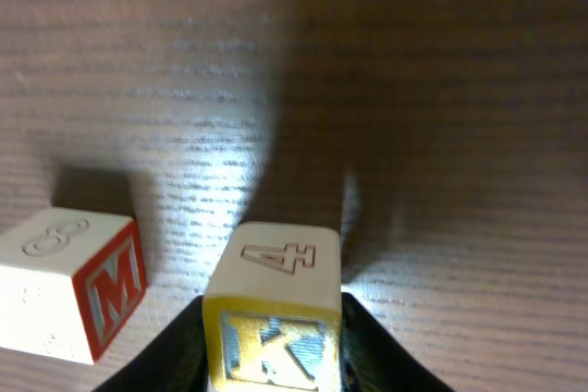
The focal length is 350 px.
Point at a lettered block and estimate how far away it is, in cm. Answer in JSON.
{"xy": [57, 273], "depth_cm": 8.2}
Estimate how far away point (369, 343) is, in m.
0.068
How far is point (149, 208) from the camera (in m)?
0.105
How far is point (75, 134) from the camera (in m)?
0.099
